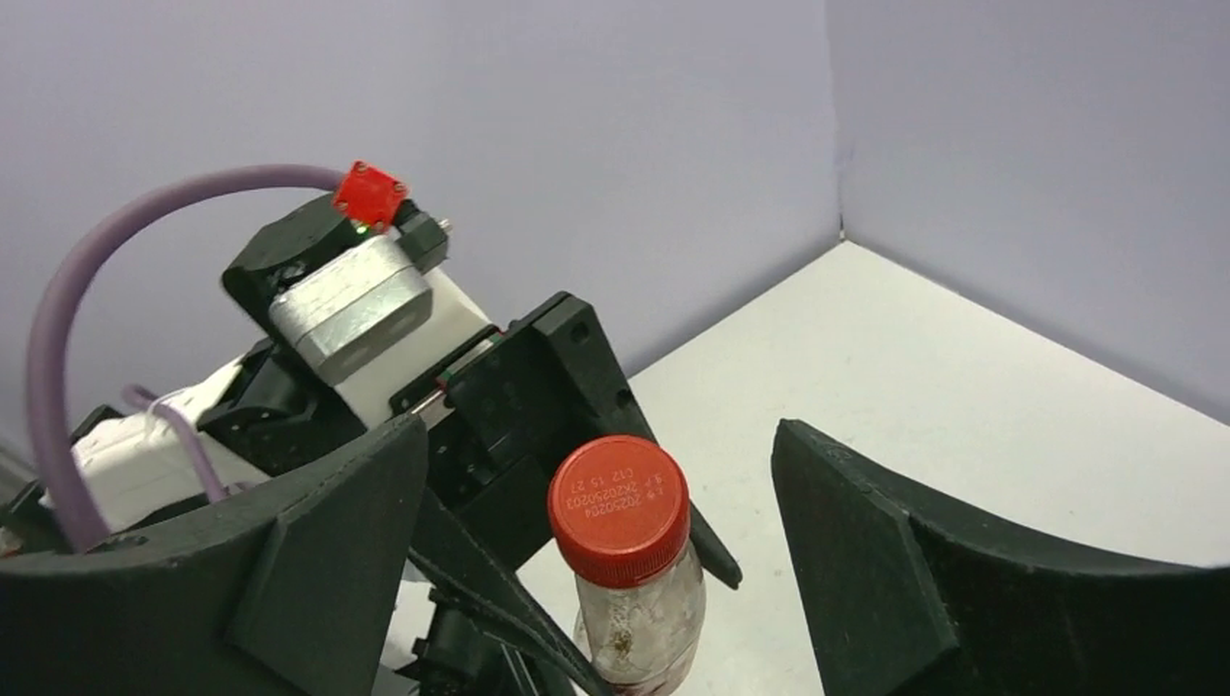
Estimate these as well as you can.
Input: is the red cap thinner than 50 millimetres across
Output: yes
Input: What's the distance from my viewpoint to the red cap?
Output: 175 millimetres
